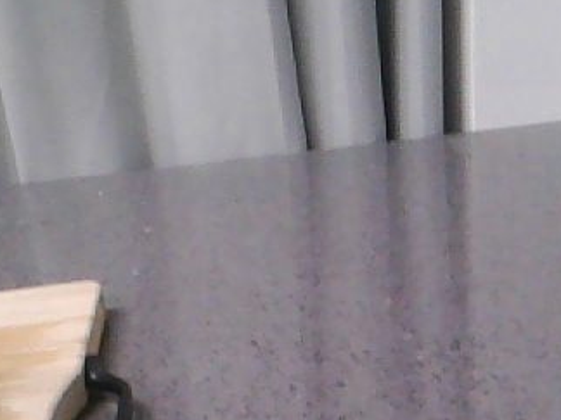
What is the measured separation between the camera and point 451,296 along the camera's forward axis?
0.422 metres

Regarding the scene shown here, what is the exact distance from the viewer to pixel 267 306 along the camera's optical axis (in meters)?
0.431

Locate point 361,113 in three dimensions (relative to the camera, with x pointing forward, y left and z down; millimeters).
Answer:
(749, -71, -85)

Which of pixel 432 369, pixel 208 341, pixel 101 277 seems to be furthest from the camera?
pixel 101 277

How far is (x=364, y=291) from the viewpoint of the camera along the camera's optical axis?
0.438 metres

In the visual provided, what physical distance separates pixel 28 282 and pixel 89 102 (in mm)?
265

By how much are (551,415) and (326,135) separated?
1.555 ft

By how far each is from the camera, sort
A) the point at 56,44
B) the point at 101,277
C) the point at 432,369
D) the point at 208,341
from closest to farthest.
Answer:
the point at 432,369, the point at 208,341, the point at 101,277, the point at 56,44

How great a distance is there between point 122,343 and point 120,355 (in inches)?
0.52

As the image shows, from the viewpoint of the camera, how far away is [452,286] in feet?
1.422

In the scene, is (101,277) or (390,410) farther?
(101,277)

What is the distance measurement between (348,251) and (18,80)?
357mm

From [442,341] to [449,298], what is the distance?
0.049 metres

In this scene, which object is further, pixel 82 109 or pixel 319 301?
pixel 82 109

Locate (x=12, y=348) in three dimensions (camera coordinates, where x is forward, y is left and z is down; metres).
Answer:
(0.371, 0.117, 0.061)

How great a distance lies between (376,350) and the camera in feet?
1.220

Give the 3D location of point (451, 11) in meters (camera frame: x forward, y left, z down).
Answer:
(0.749, -0.148, -0.172)

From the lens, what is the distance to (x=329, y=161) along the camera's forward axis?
71.0 centimetres

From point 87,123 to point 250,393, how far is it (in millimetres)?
443

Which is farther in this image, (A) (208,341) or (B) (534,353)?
(A) (208,341)

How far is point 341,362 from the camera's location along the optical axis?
0.365 metres

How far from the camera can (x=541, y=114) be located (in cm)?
76.3

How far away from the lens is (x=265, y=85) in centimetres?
73.2
